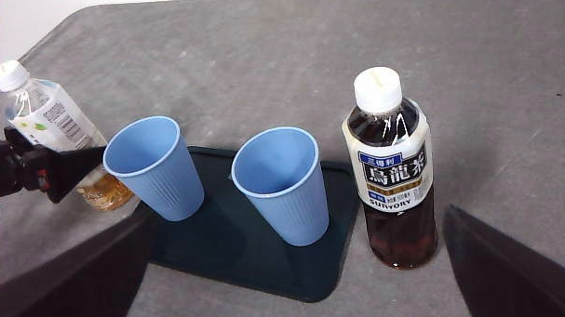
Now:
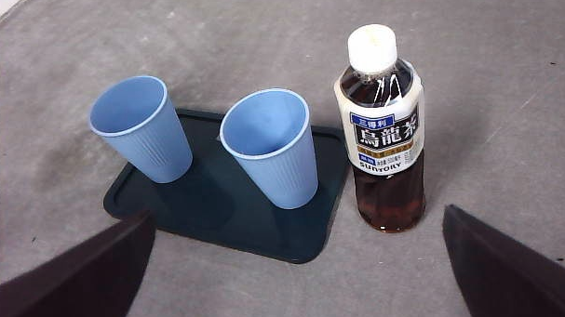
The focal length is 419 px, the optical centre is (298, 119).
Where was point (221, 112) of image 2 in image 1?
[233, 149]
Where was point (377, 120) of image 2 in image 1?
[385, 159]
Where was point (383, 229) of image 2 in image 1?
[395, 266]
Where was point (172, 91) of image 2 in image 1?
[184, 128]
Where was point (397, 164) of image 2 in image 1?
[407, 200]
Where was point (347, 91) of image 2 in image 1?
[355, 131]
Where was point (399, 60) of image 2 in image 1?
[405, 100]
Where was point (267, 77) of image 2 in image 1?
[277, 113]
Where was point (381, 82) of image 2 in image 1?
[387, 121]
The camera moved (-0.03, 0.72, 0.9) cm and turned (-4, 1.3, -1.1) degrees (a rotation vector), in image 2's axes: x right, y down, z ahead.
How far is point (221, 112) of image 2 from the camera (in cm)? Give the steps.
In image 1: (233, 149)
Lens distortion: small
With the camera's turn undone = (233, 149) rotated by (4, -1.3, 1.1) degrees = (223, 118)
Disparity in y = 118 − 112 = 6 px, too small to triangulate
Depth ≈ 54.8 cm
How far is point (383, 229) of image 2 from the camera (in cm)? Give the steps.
In image 1: (395, 266)
Lens distortion: small
With the camera's turn undone = (395, 266) rotated by (4, -1.3, 1.1) degrees = (381, 235)
Disparity in y = 235 − 229 = 6 px, too small to triangulate
Depth ≈ 39.6 cm
